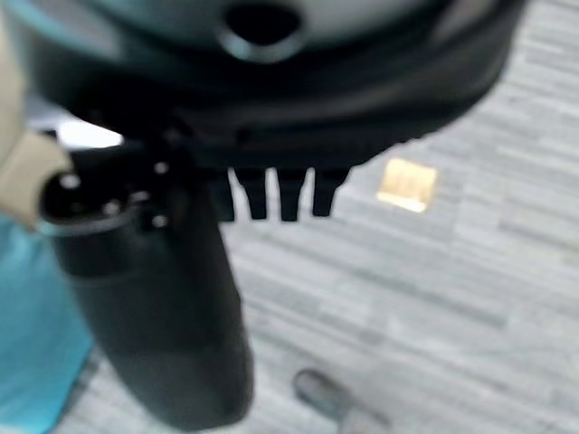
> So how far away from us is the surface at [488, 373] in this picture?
Roughly 21.6 in from the viewpoint.
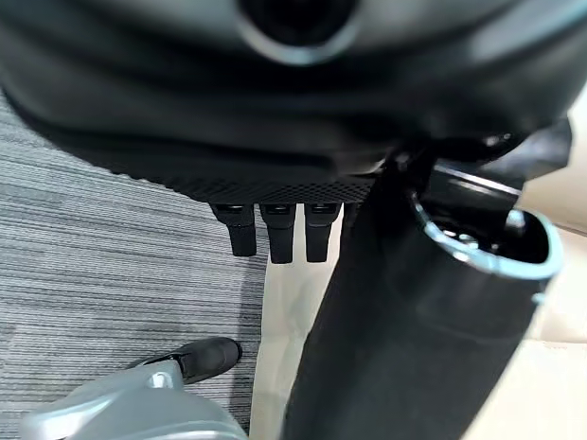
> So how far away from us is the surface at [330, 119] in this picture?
Roughly 2.1 in from the viewpoint.
